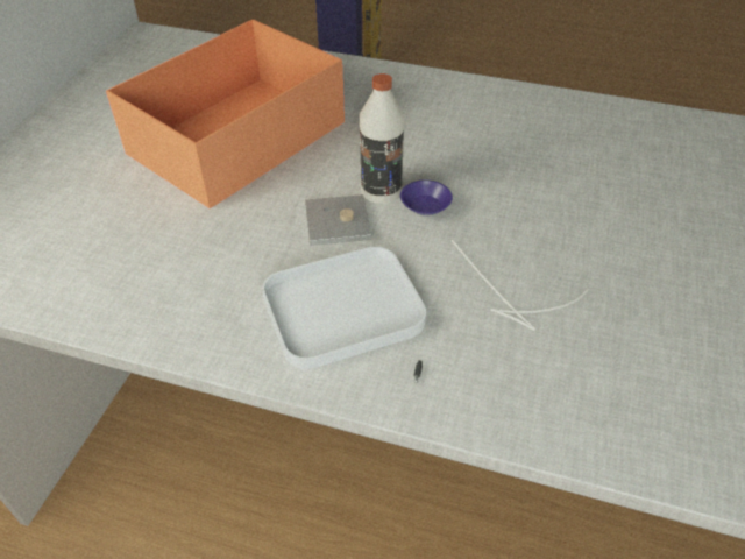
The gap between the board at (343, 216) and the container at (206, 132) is 113 mm.
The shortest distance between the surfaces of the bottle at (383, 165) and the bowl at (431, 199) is 8 mm.
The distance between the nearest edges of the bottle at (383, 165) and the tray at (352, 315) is 127 mm.
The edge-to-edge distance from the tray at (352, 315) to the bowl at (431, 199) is 95 mm.
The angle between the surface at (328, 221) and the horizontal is 0 deg.
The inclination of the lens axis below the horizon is 46 deg.
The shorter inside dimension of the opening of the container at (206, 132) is 230 mm.
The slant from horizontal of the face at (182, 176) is 90 deg.
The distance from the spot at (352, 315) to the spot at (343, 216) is 197 mm.
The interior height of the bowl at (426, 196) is 18 mm.
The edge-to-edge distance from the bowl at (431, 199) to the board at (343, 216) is 58 mm.
